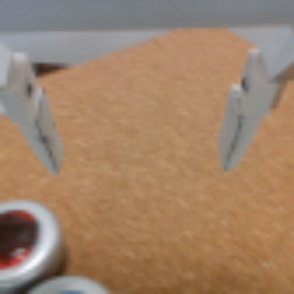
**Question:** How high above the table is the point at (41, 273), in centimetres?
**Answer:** 3.0

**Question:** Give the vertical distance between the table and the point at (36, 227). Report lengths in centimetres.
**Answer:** 3.9

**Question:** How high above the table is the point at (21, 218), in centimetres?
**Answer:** 4.0

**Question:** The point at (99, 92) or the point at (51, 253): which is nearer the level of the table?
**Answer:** point at (99, 92)

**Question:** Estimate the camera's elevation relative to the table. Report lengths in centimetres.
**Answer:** 26.1

